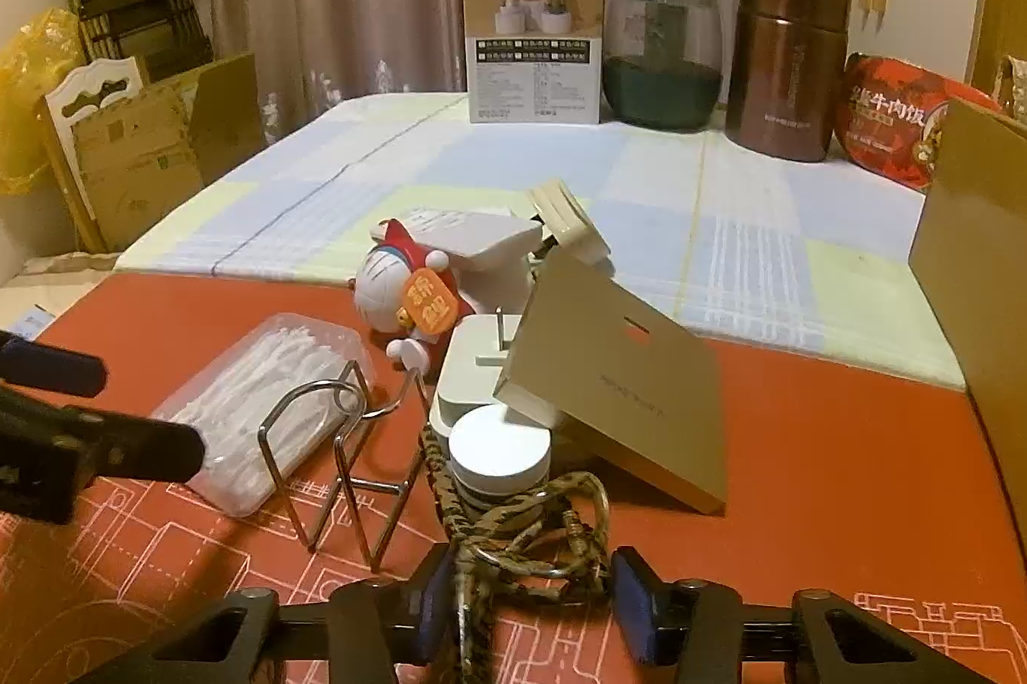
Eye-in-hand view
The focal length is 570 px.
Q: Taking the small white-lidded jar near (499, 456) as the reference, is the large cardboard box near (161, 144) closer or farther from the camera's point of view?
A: farther
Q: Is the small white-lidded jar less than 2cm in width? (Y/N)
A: N.
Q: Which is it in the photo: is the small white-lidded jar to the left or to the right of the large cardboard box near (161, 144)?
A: right
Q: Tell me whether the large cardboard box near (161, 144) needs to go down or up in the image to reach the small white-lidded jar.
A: down
